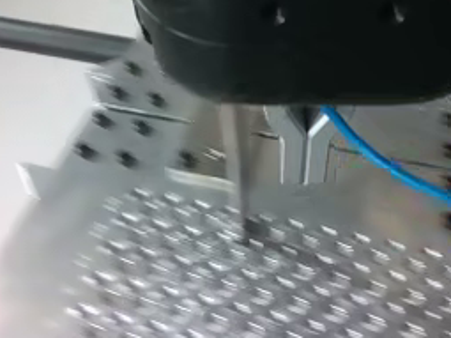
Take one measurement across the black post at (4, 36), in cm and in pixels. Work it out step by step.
True size ≈ 2.7 cm
Edges: (3, 46), (8, 18)
Size in the image = sqrt((8 - 3)^2 + (46 - 18)^2) = 28 px
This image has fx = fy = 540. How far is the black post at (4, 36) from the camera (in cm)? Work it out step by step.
Distance from the camera = focal length * true size / size in the image = 540 * 2.7 / 28 = 52.1 cm
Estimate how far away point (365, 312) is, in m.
0.29
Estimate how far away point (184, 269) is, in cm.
30.8
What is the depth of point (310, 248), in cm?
31.7
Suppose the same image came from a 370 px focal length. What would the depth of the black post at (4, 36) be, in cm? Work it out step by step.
Distance from the camera = focal length * true size / size in the image = 370 * 2.7 / 28 = 35.7 cm
